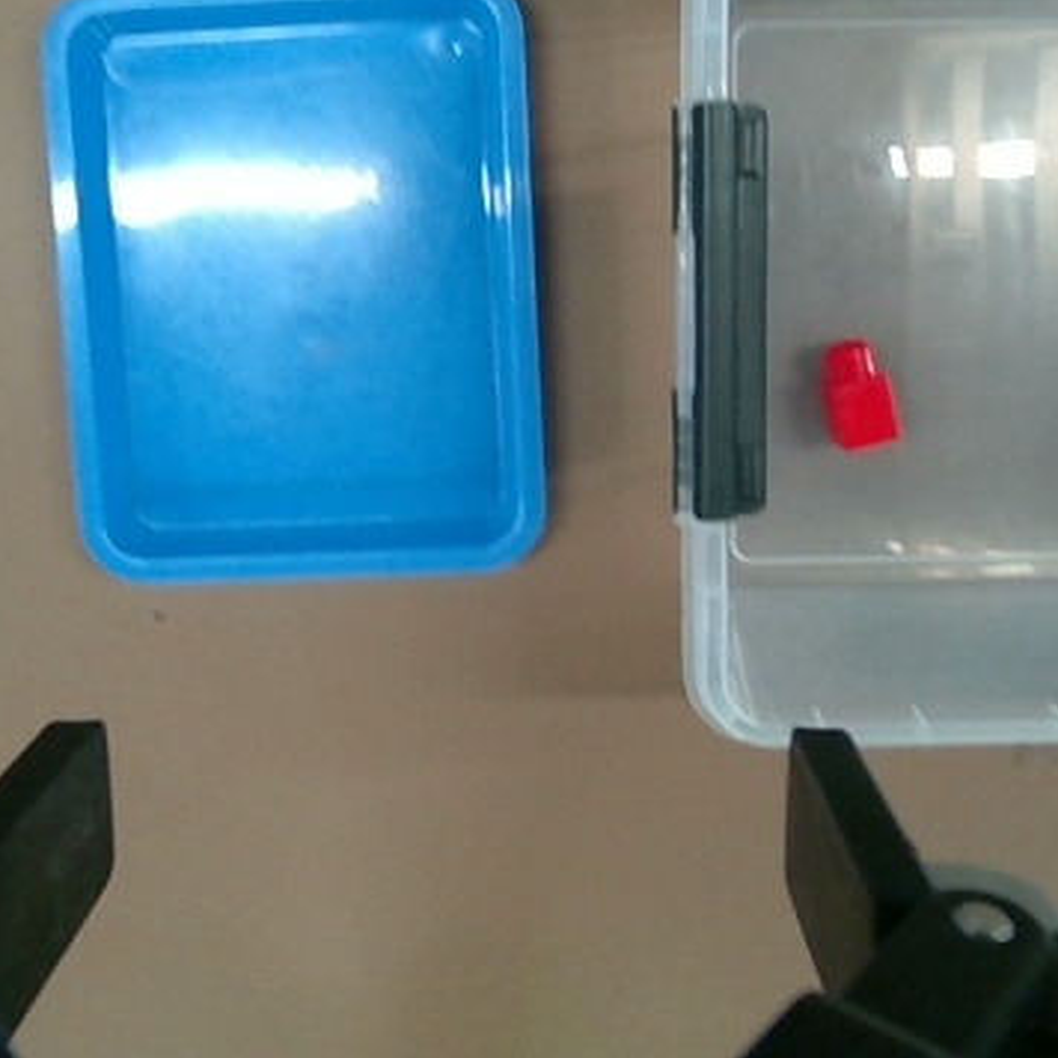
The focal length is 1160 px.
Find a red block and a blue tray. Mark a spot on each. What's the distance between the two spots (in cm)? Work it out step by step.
Red block: at (860, 396), depth ≈ 62.3 cm
Blue tray: at (295, 500), depth ≈ 67.4 cm
Offset across the image ≈ 32.1 cm
Depth offset = 67.4 − 62.3 = 5.1 cm
Distance = √(offset across the image² + depth offset²) = √(32.1² + 5.1²) = 32.5 cm
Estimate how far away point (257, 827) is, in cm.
69.4
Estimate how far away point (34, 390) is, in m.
0.670
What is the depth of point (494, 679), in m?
0.683
